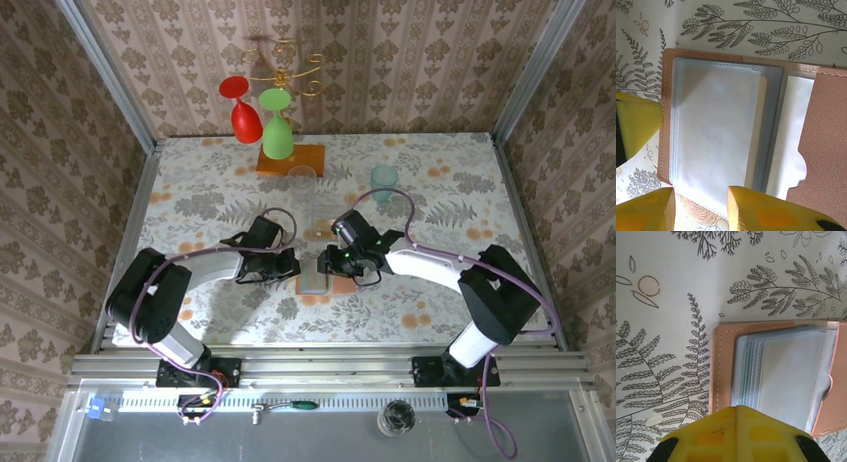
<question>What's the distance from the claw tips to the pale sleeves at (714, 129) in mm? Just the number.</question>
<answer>56</answer>
